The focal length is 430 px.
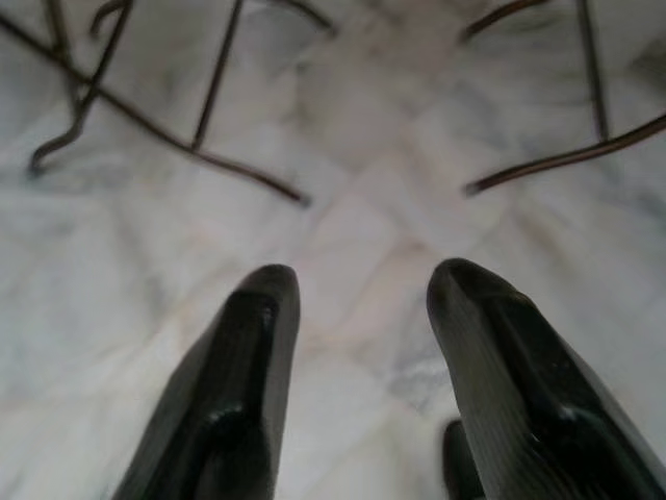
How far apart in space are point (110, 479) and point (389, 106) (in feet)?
2.96

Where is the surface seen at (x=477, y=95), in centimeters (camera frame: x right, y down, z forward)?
(31.0, -34.0, 92.9)

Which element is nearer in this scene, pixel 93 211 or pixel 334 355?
pixel 334 355

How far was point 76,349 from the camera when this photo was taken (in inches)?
32.48

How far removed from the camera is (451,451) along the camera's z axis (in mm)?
672

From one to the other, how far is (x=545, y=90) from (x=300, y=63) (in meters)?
0.56

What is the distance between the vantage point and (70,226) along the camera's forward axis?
35.62 inches

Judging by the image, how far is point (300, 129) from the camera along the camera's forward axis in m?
0.94

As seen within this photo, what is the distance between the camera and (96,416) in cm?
78.1

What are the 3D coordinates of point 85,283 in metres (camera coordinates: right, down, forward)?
(-0.510, 0.069, 0.860)

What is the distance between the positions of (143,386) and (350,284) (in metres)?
0.43

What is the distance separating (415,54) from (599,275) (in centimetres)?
62.3

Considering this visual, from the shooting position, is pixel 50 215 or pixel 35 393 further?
pixel 50 215

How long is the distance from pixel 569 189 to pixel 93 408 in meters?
1.02

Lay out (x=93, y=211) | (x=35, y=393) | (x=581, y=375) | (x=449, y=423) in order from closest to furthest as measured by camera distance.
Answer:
(x=581, y=375) < (x=449, y=423) < (x=35, y=393) < (x=93, y=211)

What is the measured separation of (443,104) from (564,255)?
404mm

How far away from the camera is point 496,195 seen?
2.817 ft

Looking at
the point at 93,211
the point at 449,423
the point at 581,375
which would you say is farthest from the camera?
the point at 93,211

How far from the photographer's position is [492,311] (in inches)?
2.78

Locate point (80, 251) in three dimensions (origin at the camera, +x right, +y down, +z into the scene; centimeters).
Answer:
(-53.4, 0.3, 88.3)

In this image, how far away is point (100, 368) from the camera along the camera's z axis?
809 mm

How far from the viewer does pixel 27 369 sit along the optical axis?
0.82 metres

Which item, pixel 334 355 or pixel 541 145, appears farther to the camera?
pixel 541 145
